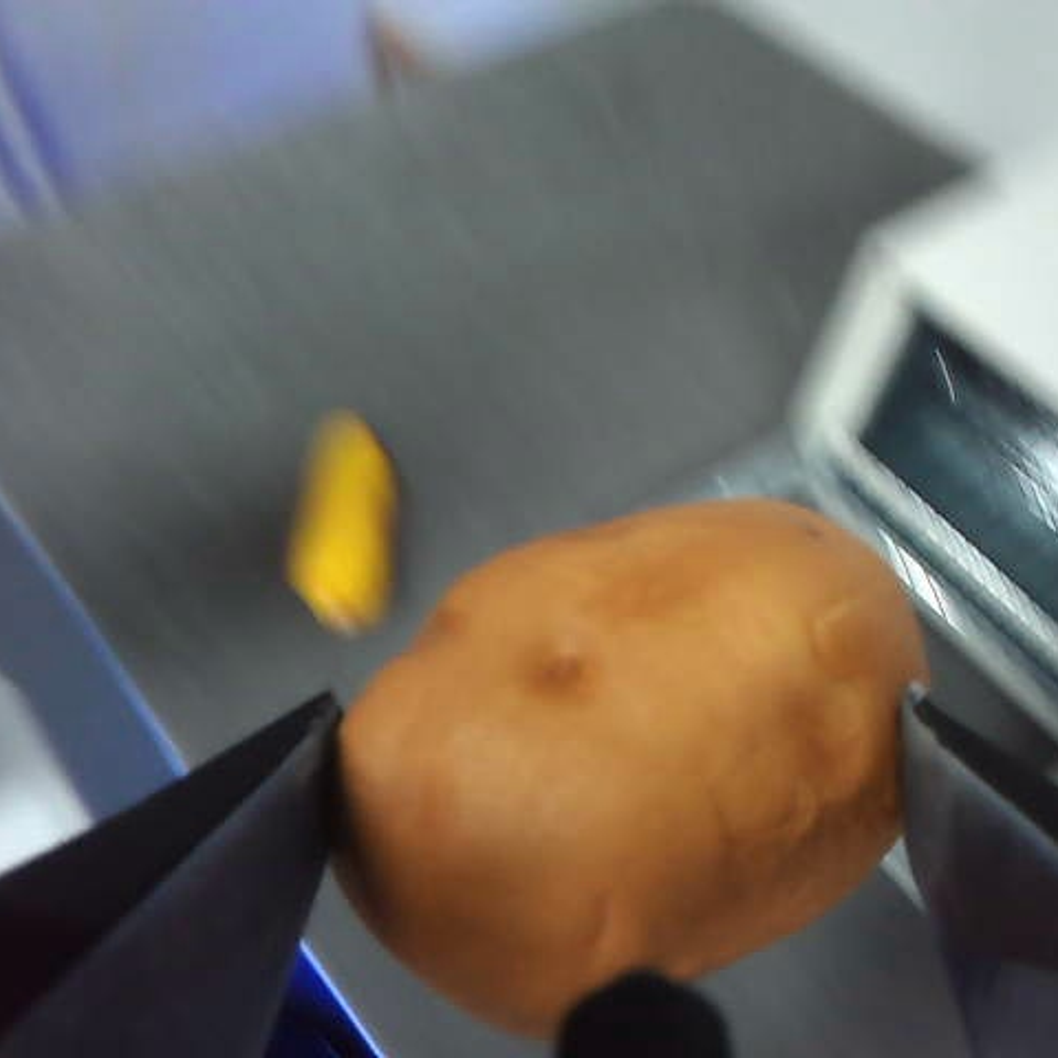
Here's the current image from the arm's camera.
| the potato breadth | 8.1 cm |
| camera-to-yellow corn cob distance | 56.4 cm |
